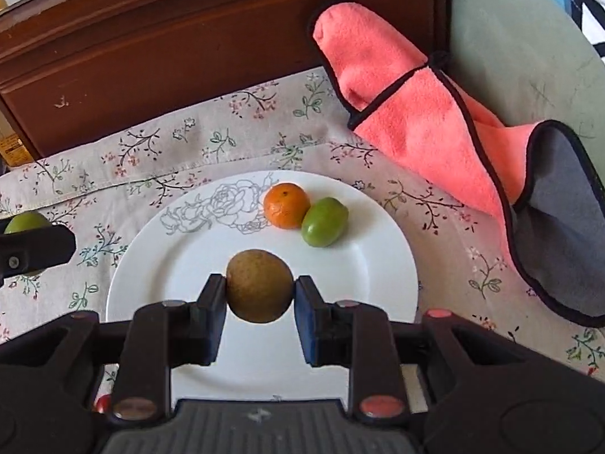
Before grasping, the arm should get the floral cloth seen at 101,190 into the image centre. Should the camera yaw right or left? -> Left
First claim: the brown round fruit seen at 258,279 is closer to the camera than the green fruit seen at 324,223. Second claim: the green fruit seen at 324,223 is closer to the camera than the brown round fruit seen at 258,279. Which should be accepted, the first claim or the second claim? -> The first claim
